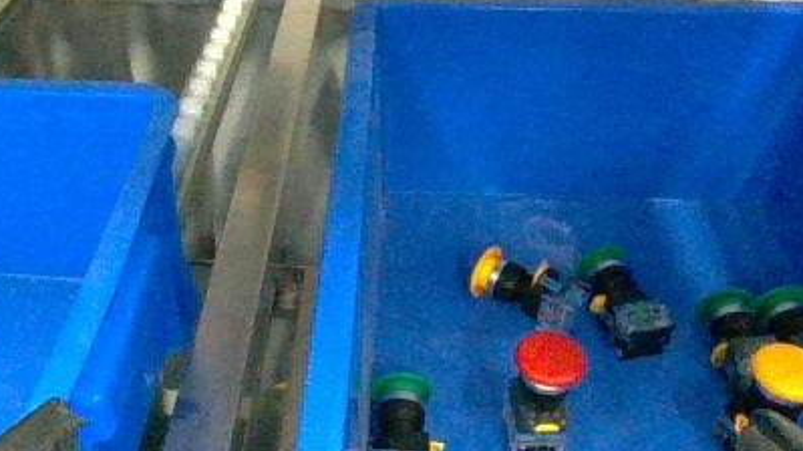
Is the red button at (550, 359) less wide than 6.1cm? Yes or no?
yes

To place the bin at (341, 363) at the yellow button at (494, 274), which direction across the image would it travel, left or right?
right

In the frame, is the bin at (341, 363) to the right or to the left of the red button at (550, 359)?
left

